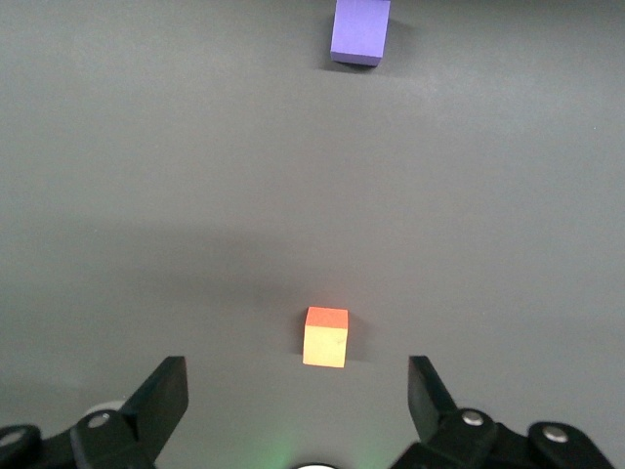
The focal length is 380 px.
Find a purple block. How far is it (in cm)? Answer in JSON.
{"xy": [361, 20], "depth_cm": 42.7}
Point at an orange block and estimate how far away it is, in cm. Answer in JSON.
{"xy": [326, 322], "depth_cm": 54.0}
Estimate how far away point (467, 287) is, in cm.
55.8
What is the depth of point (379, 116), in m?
0.51
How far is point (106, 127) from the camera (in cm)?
54.0
